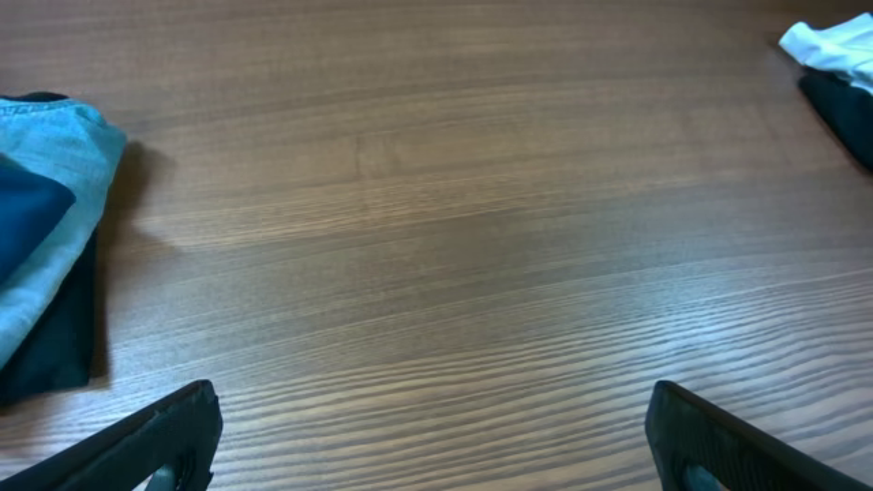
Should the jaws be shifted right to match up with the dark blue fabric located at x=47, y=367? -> No.
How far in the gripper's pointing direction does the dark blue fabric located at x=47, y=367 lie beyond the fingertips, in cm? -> Around 16cm.
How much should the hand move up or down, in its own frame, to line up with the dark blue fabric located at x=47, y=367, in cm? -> Down: 13cm.
